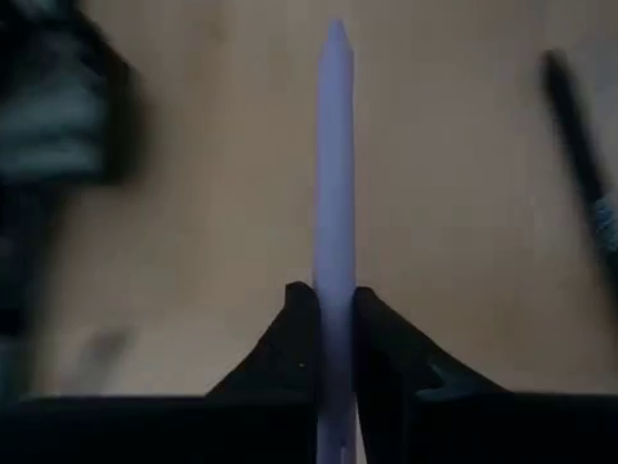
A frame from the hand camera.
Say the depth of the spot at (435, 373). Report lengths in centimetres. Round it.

6 cm.

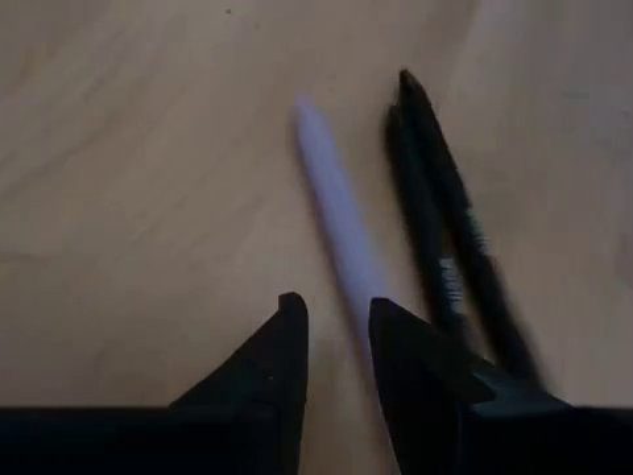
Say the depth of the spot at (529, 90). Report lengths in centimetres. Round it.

20 cm.

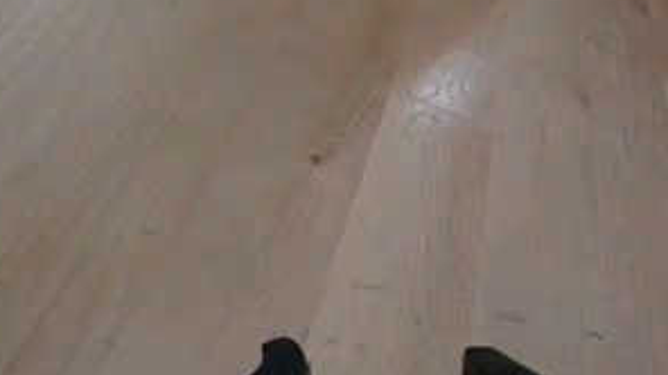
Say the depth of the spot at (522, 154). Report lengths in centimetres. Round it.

28 cm.

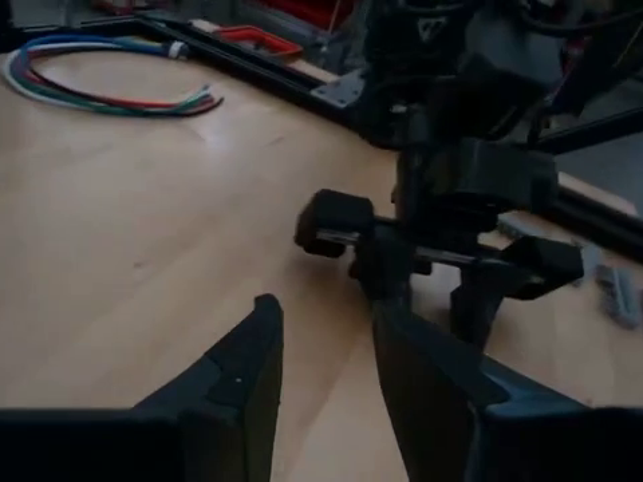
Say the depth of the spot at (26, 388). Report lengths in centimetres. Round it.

19 cm.

